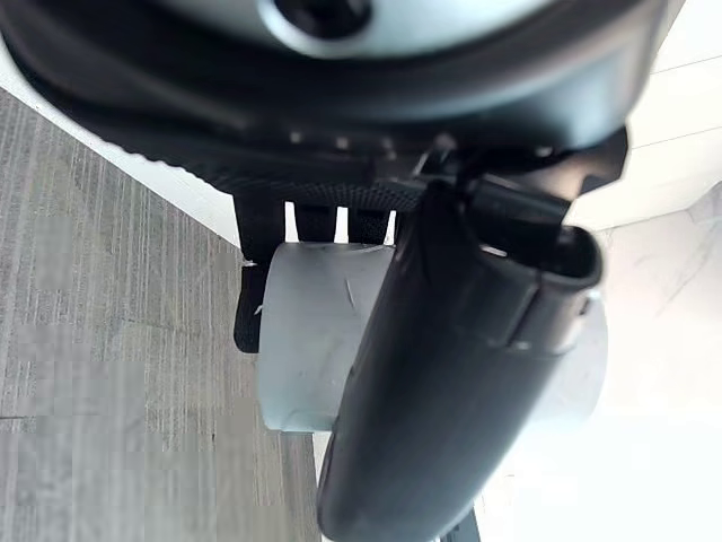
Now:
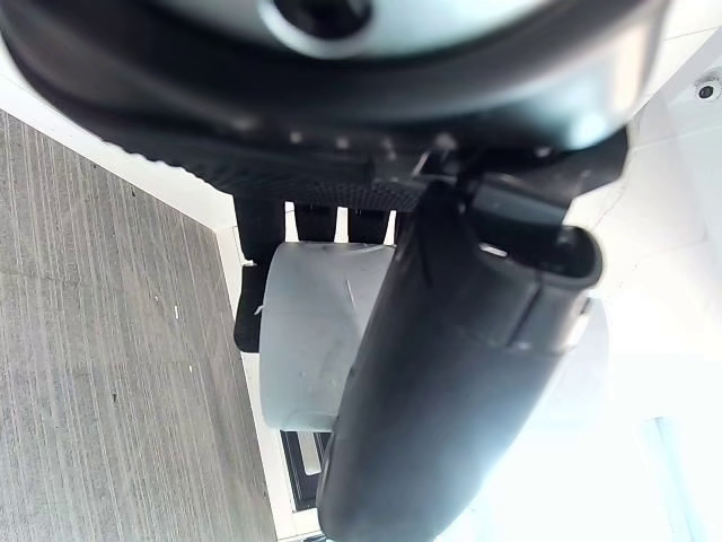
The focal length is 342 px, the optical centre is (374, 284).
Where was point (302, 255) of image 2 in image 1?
moved
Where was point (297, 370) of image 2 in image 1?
moved
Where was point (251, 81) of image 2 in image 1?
on the gripper
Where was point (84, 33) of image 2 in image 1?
on the gripper
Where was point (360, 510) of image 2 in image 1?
on the gripper
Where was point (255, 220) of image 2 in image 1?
on the gripper
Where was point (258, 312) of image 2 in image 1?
on the gripper
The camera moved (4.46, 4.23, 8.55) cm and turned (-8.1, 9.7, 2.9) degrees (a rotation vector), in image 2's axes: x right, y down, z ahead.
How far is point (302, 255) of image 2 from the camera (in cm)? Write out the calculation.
Match in image 1: it moved, so can't triangulate
Depth by eye ≈ 12.7 cm
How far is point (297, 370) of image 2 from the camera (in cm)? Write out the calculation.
Match in image 1: it moved, so can't triangulate
Depth by eye ≈ 11.7 cm
